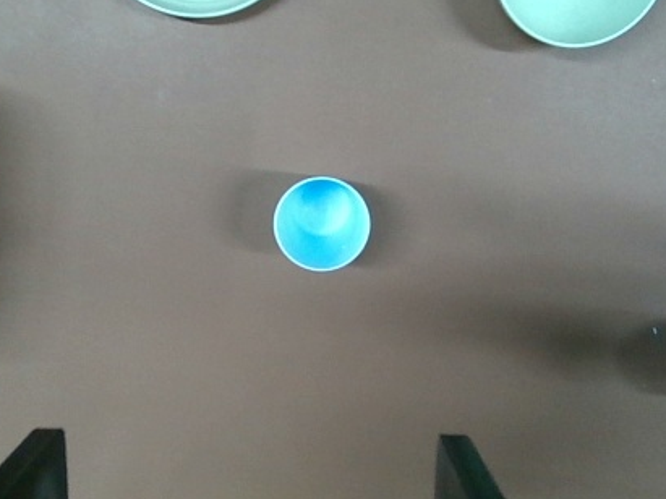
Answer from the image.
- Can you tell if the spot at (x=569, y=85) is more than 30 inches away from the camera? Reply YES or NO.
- NO
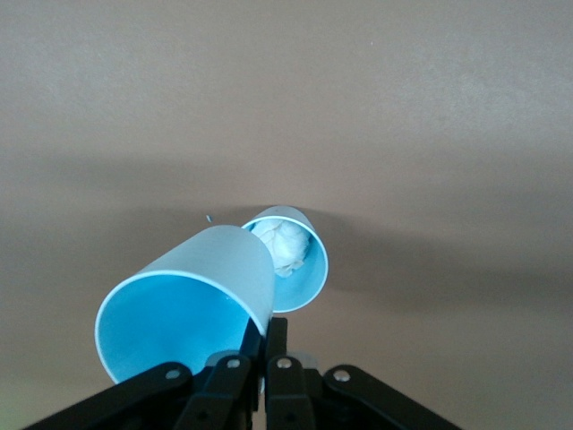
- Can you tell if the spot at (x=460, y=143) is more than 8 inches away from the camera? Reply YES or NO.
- YES
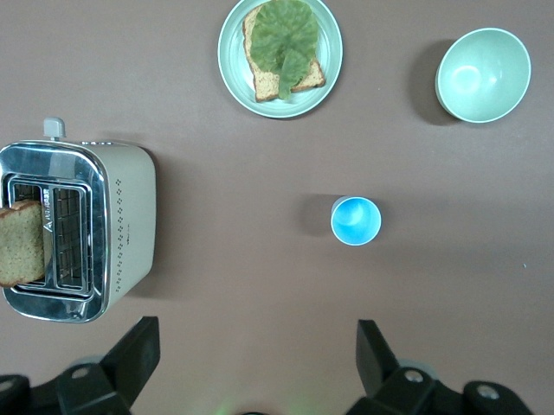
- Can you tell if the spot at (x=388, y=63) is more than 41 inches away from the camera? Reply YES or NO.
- NO
